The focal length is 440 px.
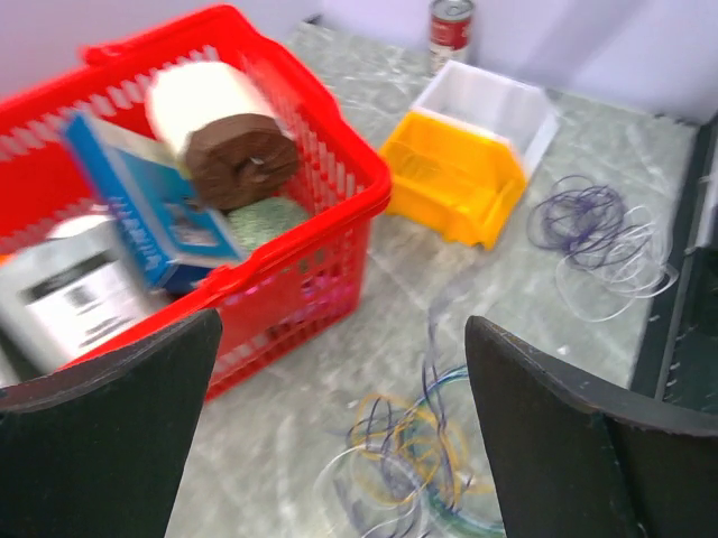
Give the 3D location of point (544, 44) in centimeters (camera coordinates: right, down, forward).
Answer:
(30.2, -36.7, 70.1)

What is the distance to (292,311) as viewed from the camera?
416mm

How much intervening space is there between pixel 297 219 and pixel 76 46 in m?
0.35

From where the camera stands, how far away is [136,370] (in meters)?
0.10

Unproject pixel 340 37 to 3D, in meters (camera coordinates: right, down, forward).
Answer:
(-0.032, -0.437, 0.812)

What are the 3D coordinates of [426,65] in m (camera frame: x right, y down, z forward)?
(0.120, -0.358, 0.756)

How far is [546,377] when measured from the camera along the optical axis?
91 mm

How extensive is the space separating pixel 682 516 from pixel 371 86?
76.4cm

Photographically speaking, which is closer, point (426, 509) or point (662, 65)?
point (426, 509)

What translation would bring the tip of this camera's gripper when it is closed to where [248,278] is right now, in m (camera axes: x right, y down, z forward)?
(-0.067, -0.013, 0.144)

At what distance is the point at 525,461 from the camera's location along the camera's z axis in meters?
0.10

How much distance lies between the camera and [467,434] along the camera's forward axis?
1.504 feet

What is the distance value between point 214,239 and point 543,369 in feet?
1.23

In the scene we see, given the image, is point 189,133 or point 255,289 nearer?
point 255,289

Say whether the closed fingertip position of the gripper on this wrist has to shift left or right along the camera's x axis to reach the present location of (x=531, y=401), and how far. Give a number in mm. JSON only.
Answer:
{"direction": "right", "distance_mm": 43}

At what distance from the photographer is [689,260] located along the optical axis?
53.9 cm

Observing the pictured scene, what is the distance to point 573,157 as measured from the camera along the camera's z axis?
0.63 m

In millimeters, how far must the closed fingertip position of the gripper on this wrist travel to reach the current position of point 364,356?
367

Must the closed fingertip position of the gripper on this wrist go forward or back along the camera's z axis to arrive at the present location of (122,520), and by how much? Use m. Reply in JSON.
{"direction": "back", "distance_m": 0.058}

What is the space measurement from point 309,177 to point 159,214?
14.9cm

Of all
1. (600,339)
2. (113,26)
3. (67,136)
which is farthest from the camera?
(113,26)

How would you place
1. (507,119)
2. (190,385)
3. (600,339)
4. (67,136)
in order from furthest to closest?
1. (507,119)
2. (600,339)
3. (67,136)
4. (190,385)

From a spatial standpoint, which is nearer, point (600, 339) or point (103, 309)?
point (103, 309)

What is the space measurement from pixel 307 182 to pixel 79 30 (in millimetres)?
343

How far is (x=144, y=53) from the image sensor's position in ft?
1.45

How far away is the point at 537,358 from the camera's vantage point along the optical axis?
0.10 meters

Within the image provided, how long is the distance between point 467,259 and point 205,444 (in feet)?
1.23
